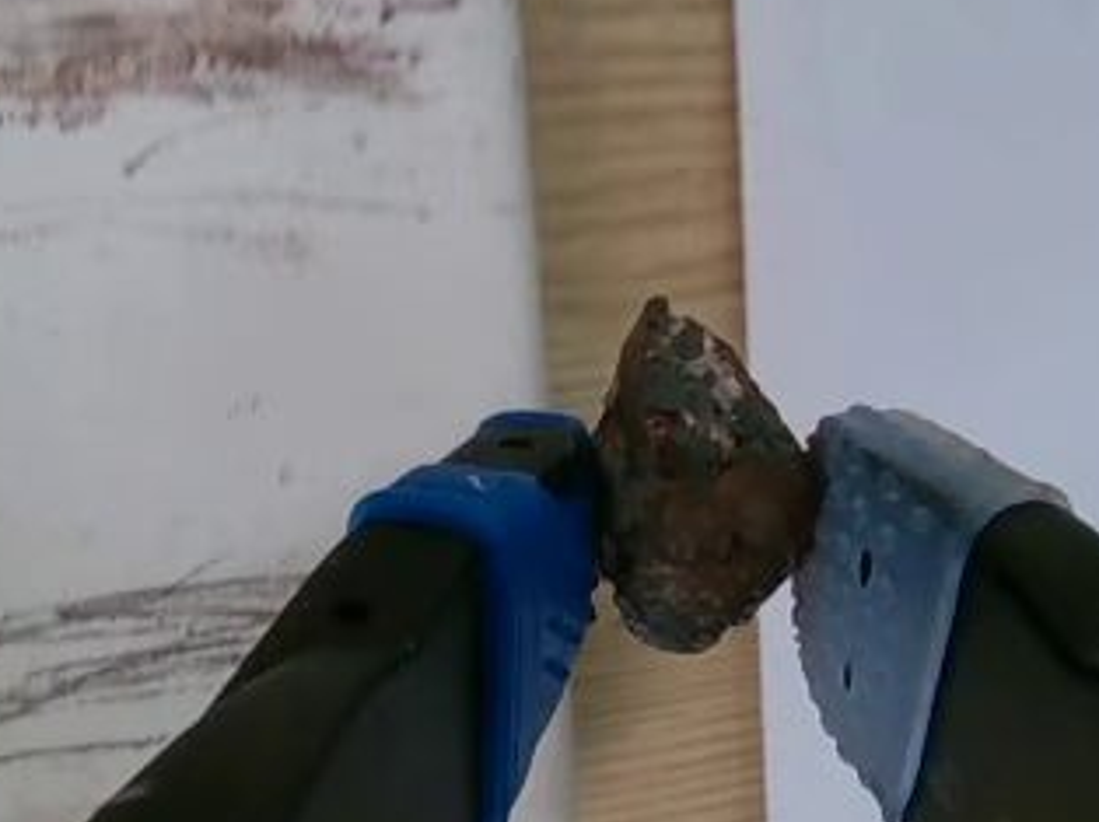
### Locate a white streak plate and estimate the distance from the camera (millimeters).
<162, 309>, 119 mm

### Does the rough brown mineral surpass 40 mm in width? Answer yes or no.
No.

